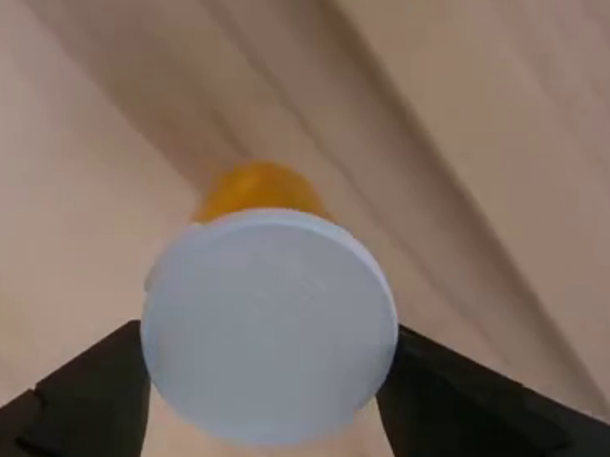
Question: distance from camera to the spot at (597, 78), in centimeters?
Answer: 19.0

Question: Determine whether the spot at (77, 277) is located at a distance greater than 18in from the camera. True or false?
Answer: False

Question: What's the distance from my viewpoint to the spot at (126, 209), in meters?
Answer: 0.207

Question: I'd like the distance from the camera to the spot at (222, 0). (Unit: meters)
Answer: 0.193

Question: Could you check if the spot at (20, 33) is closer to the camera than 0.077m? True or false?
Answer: False

